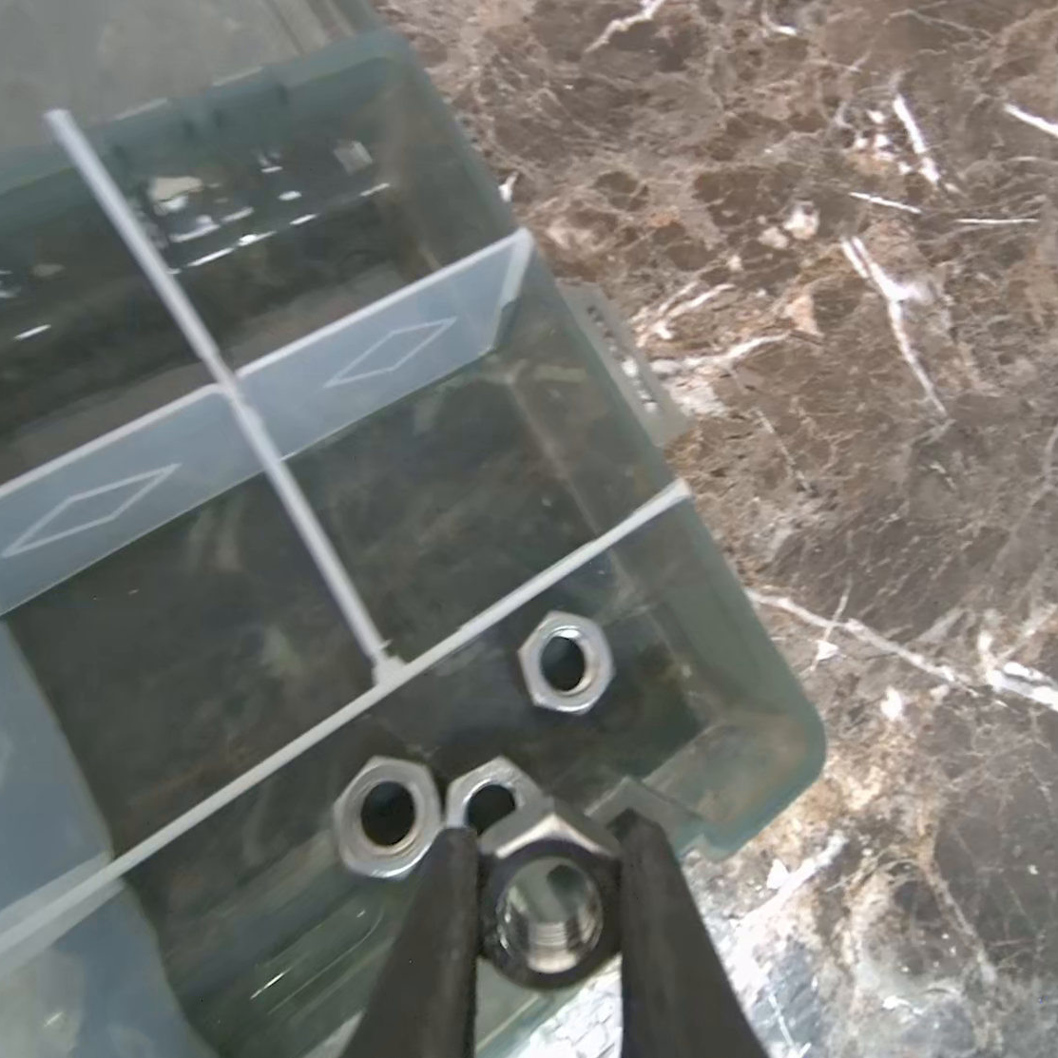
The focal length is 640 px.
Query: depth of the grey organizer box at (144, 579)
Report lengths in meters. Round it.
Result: 0.16 meters
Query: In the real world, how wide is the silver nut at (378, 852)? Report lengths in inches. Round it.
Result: 1 inch
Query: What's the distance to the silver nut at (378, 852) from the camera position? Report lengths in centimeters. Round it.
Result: 15 centimeters
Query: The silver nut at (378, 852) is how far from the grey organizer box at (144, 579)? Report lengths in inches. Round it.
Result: 3 inches
